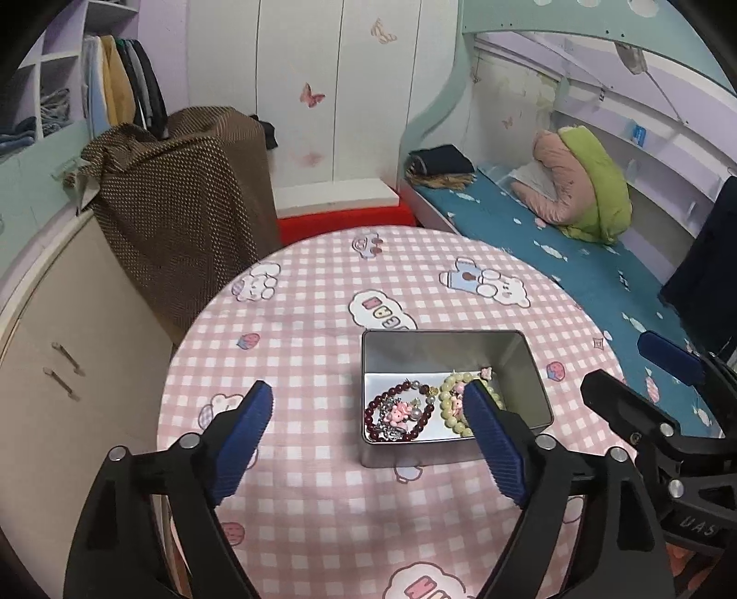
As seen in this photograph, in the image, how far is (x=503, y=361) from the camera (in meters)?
0.259

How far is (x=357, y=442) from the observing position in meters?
0.226

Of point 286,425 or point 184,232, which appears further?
point 184,232

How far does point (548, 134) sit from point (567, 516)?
5.590 ft

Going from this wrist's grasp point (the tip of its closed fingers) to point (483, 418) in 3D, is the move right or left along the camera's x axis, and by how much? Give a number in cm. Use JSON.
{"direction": "right", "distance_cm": 4.1}

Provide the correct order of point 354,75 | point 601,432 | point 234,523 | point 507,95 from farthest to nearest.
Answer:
point 507,95 > point 354,75 > point 601,432 > point 234,523

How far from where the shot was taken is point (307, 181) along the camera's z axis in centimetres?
143.9

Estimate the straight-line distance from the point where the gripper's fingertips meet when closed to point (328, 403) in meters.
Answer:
0.137

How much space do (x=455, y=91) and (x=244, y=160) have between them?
1.257 metres

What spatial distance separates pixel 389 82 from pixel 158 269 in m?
1.377

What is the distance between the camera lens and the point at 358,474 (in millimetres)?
205

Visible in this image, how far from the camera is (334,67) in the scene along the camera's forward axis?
101.8cm

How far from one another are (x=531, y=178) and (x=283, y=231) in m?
1.338

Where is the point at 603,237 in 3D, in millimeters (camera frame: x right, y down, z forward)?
(1223, -375, 1088)

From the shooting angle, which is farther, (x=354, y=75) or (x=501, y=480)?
(x=354, y=75)

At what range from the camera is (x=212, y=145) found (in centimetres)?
55.5

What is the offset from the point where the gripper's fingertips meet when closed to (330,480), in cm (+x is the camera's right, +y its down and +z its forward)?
(-3.2, 10.4, 6.9)

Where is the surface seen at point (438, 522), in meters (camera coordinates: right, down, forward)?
(0.054, 0.169, 0.175)

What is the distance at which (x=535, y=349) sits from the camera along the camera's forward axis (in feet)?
0.993

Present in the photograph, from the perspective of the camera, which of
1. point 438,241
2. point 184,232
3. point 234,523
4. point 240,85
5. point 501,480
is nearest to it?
point 501,480

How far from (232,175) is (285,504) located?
2.437 feet

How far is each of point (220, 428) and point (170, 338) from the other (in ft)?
3.918

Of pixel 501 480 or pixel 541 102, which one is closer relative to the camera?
pixel 501 480

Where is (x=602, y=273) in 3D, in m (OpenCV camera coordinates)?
(1.043, -0.160, 0.959)

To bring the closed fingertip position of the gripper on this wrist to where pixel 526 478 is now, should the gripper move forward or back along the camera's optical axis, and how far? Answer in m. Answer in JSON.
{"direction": "back", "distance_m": 0.071}

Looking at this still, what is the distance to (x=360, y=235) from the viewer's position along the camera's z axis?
0.455 m

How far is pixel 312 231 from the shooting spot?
126.4 centimetres
